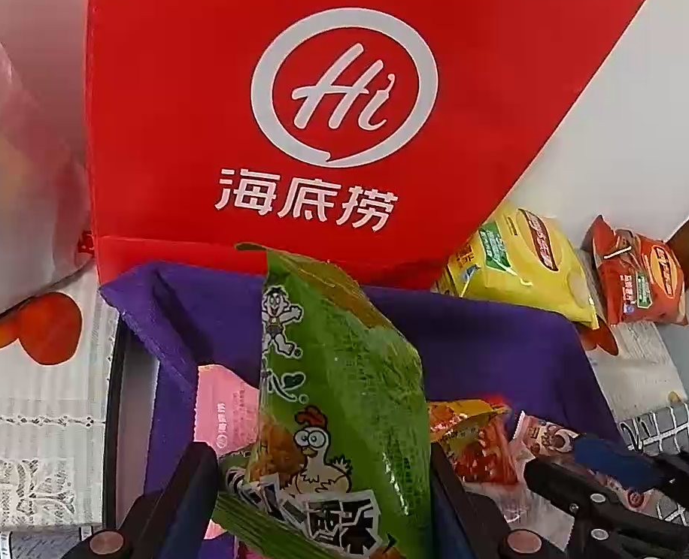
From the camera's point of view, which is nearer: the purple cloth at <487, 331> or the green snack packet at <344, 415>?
The green snack packet.
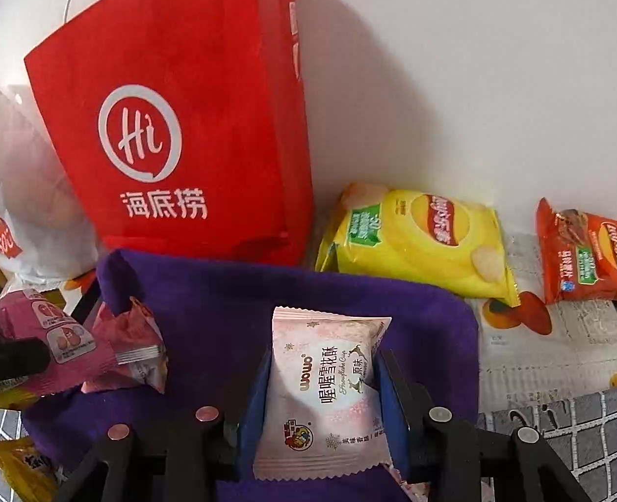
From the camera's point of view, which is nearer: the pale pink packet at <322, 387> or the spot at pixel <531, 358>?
The pale pink packet at <322, 387>.
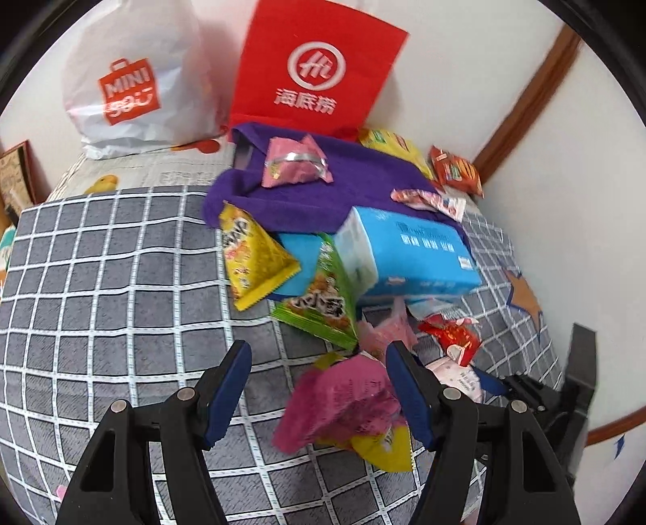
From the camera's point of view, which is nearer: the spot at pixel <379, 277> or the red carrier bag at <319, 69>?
The spot at pixel <379, 277>.
